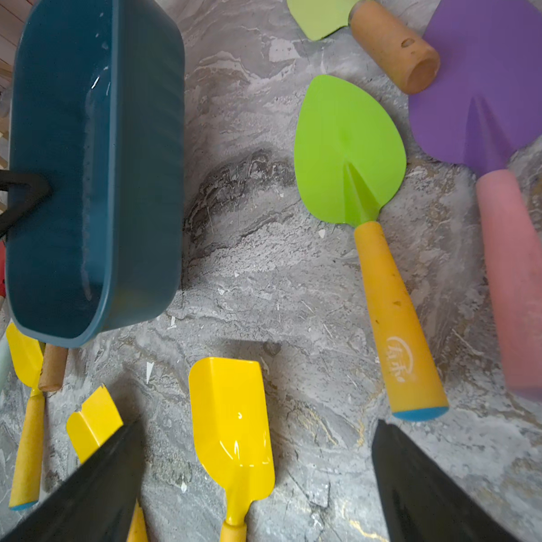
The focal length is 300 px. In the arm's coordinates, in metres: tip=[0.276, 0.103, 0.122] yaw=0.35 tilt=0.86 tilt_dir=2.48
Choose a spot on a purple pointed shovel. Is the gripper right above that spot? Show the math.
Purple pointed shovel: at (492, 100)
Going straight down, the gripper lands at: (357, 393)
Error right in the image ~ 0.089 m
Error up in the image ~ 0.153 m
Image right, in the arm's axes = (cos(yaw), sin(yaw)) = (cos(0.35), sin(0.35)) = (0.939, 0.343)
Image up, in the arm's axes = (-sin(yaw), cos(yaw)) = (-0.343, 0.939)
Move = error right * image right + error up * image up = 0.089 * (0.939, 0.343) + 0.153 * (-0.343, 0.939) = (0.031, 0.174) m
New position = tip + move = (0.276, 0.103) + (0.031, 0.174) = (0.307, 0.277) m
Distance to move = sqrt(0.031**2 + 0.174**2) = 0.177 m
Lined up (within 0.02 m)? 0.177 >= 0.02, so no
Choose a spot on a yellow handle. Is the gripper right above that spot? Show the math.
Yellow handle: at (414, 388)
Going straight down, the gripper lands at: (357, 393)
Error right in the image ~ 0.036 m
Error up in the image ~ 0.009 m
Image right, in the arm's axes = (cos(yaw), sin(yaw)) = (cos(0.35), sin(0.35)) = (0.939, 0.343)
Image up, in the arm's axes = (-sin(yaw), cos(yaw)) = (-0.343, 0.939)
Move = error right * image right + error up * image up = 0.036 * (0.939, 0.343) + 0.009 * (-0.343, 0.939) = (0.031, 0.021) m
New position = tip + move = (0.276, 0.103) + (0.031, 0.021) = (0.307, 0.124) m
Distance to move = sqrt(0.031**2 + 0.021**2) = 0.037 m
Lined up (within 0.02 m)? 0.037 >= 0.02, so no
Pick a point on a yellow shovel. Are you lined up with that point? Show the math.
Yellow shovel: at (228, 394)
Going straight down, the gripper lands at: (357, 393)
Error right in the image ~ -0.091 m
Error up in the image ~ -0.006 m
Image right, in the arm's axes = (cos(yaw), sin(yaw)) = (cos(0.35), sin(0.35)) = (0.939, 0.343)
Image up, in the arm's axes = (-sin(yaw), cos(yaw)) = (-0.343, 0.939)
Move = error right * image right + error up * image up = -0.091 * (0.939, 0.343) + (-0.006) * (-0.343, 0.939) = (-0.083, -0.037) m
New position = tip + move = (0.276, 0.103) + (-0.083, -0.037) = (0.193, 0.066) m
Distance to move = sqrt((-0.083)**2 + (-0.037)**2) = 0.091 m
Lined up (within 0.02 m)? 0.091 >= 0.02, so no
